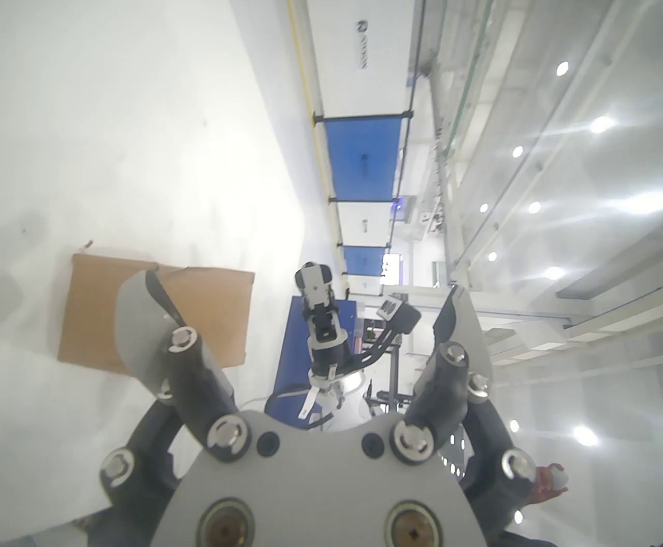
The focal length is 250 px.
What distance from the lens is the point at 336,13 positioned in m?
2.127

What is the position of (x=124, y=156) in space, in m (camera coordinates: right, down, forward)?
(-0.174, -0.103, 0.208)

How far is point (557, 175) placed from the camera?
4381mm

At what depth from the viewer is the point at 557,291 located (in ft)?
18.391

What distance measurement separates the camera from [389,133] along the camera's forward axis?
3059 millimetres

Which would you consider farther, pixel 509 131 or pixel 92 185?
pixel 509 131

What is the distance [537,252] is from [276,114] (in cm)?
621.8

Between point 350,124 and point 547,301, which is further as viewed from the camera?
point 547,301

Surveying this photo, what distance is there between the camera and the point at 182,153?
27.6 cm

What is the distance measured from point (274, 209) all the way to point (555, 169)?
6.172 m

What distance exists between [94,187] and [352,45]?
3.080m

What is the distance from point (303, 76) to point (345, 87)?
0.474m

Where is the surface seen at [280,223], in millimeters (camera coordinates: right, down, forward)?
(-99, -119, 595)

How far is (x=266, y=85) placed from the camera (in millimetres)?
1883

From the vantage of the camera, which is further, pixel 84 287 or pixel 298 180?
pixel 298 180

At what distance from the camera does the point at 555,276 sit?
5.269 meters

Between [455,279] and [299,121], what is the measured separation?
626.1cm

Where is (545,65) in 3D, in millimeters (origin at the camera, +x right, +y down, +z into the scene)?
(3782, -3532, 3740)

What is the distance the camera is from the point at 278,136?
2.180 m

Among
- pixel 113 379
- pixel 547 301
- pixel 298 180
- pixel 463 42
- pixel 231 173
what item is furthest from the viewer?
pixel 547 301

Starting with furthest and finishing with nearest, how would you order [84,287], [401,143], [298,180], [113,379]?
[401,143], [298,180], [113,379], [84,287]

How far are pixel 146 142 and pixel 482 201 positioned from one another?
293.29 inches

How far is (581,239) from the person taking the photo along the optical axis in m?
4.372
